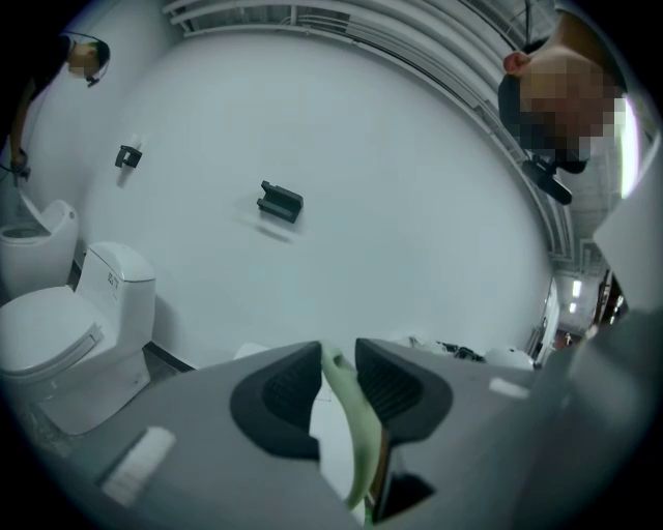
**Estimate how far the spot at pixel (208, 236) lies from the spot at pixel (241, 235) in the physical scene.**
17.1 centimetres.

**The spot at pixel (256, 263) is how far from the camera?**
65.0 centimetres.

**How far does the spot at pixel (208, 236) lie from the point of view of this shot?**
60.1 centimetres.

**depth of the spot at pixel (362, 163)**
68.7 centimetres.

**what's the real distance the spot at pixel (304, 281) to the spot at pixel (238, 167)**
62.7 centimetres.

